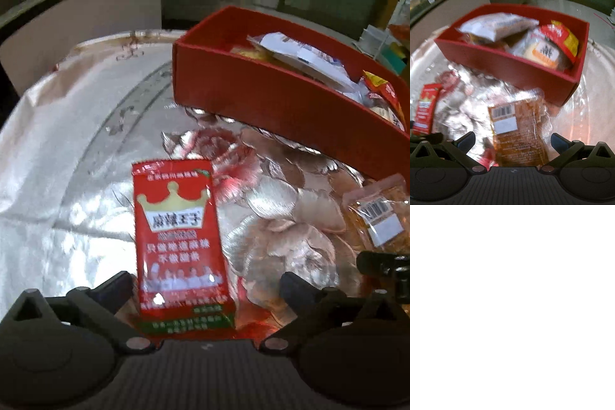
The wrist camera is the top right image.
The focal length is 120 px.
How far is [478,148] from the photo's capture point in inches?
6.50

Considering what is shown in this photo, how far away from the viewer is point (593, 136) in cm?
14.9

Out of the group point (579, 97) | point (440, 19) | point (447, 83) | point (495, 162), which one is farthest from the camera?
point (440, 19)

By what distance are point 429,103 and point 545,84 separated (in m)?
0.219

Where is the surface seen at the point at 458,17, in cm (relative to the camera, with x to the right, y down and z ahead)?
(-25.8, -40.8, 40.9)

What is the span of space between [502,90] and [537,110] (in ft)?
0.249

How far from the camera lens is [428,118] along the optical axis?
0.186 meters

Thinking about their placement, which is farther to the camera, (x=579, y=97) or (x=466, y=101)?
(x=466, y=101)

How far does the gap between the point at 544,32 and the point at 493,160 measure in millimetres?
214

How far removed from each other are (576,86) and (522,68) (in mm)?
69

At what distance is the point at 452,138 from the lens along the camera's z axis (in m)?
0.175

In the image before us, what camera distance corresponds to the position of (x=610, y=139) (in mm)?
141

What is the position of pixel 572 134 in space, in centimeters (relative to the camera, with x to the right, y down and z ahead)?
(9.0, 4.7, 15.7)

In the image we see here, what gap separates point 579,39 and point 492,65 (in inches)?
8.12

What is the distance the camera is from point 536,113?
5.80 inches

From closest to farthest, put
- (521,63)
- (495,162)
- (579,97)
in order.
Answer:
(521,63) < (495,162) < (579,97)

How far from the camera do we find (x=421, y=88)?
23.1cm

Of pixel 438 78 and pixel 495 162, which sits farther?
pixel 438 78

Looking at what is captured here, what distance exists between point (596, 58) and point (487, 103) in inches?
10.19

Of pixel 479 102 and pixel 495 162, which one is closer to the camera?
pixel 495 162

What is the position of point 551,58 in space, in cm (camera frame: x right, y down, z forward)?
(5.7, -6.4, 15.6)

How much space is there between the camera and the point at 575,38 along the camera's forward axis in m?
0.180

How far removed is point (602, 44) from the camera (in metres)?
0.236
